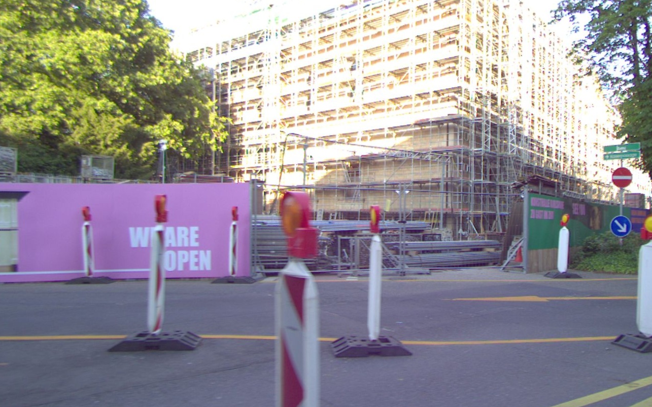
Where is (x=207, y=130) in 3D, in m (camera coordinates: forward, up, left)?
(44.73, 6.09, 10.12)

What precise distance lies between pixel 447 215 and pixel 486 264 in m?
21.5

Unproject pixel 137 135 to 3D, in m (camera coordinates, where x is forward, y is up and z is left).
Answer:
(37.16, 4.63, 13.19)

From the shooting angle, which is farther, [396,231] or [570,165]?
[570,165]

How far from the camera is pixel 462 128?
3603 cm

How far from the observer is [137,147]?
36687mm

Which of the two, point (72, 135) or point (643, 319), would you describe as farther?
point (72, 135)

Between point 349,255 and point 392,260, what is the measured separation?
115 cm

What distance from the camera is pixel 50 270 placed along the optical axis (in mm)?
10989

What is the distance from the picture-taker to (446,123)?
3503 cm

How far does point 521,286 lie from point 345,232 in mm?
5225

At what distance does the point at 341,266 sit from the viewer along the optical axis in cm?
1340

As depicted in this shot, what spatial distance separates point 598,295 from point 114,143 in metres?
32.3

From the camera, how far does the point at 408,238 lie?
13.2 metres

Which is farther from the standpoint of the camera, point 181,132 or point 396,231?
point 181,132

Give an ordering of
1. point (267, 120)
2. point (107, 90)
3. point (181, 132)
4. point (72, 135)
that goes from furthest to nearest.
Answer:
point (267, 120), point (181, 132), point (107, 90), point (72, 135)

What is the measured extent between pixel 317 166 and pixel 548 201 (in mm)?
31662

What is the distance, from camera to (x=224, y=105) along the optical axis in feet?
173

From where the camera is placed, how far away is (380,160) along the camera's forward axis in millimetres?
39442

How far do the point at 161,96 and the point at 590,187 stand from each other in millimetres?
44640

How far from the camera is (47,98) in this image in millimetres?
31007

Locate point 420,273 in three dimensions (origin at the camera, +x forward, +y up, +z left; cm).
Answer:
(1126, -156, -218)

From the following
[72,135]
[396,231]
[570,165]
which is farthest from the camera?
[570,165]
